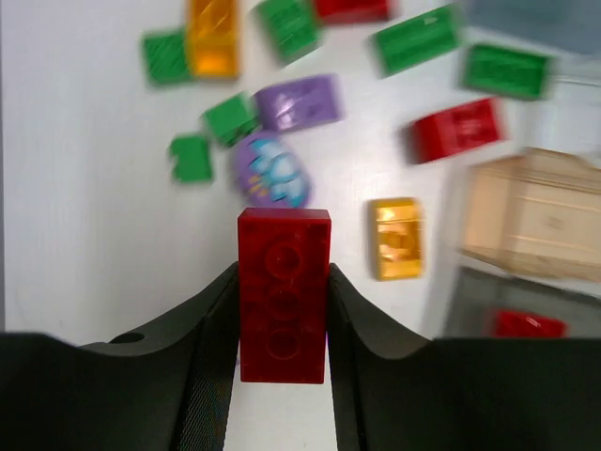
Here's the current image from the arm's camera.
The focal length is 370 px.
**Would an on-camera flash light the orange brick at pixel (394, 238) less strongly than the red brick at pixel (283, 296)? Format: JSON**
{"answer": "yes"}

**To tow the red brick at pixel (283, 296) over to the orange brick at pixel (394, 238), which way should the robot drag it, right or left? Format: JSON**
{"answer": "right"}

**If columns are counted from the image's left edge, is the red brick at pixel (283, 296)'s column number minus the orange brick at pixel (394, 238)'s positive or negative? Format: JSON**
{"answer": "negative"}

